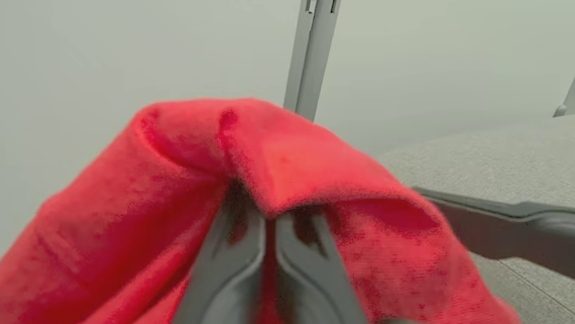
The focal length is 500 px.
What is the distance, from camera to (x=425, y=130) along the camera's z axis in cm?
113.2

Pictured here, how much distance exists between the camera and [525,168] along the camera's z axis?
24.92 inches

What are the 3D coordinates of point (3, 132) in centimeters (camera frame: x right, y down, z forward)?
(-34.9, -3.7, 58.4)

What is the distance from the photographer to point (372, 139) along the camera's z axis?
1021 millimetres

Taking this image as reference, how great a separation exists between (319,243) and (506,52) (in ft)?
4.079

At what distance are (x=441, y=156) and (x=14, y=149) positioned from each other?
546 millimetres

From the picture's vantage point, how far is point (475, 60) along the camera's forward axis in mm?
1125

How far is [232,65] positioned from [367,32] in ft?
0.930

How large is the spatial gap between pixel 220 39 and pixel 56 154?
11.00 inches

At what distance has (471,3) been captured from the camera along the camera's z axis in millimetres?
1024

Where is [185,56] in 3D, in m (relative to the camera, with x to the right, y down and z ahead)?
(-0.143, -0.151, 0.688)

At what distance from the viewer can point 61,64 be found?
58.9 centimetres

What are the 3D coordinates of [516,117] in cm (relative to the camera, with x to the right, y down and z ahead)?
(61.7, -12.1, 135.5)

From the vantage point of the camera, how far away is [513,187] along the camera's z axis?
22.89 inches

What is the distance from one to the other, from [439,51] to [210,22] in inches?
21.53

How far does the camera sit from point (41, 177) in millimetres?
640

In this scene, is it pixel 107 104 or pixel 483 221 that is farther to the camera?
pixel 107 104

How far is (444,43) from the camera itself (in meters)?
1.031

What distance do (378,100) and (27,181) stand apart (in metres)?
0.655
